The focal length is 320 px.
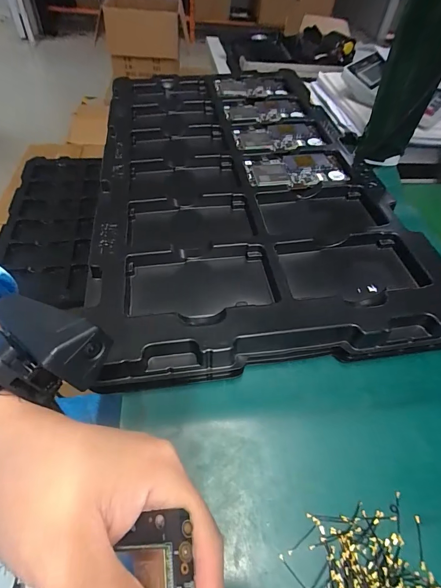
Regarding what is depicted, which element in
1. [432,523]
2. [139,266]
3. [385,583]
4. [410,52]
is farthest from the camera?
[410,52]

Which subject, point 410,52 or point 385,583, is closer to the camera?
point 385,583

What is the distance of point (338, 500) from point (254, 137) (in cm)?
43.7

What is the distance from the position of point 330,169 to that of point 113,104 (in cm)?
34.6

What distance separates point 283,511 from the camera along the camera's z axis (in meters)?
0.205

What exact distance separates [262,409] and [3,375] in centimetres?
17.3

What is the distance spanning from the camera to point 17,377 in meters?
0.150

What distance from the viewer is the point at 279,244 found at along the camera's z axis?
1.043 feet

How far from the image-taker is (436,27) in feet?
1.078

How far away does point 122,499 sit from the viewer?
120 mm

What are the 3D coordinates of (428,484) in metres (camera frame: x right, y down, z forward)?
(0.144, 0.131, 0.218)

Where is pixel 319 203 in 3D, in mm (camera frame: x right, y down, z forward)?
(120, -110, 385)

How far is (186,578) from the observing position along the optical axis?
4.45 inches

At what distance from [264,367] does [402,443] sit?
113 mm

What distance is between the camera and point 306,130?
1.536 feet

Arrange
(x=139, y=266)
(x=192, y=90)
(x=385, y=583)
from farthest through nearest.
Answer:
(x=192, y=90) → (x=139, y=266) → (x=385, y=583)

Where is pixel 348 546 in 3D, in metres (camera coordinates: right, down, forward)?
(0.078, 0.154, 0.193)

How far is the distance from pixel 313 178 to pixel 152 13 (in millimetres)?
1628

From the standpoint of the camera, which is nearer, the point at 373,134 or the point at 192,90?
the point at 373,134

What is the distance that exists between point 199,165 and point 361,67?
14.34 inches

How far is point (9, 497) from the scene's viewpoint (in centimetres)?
11.5

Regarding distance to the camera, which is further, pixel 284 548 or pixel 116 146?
pixel 116 146

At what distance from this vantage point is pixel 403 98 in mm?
383
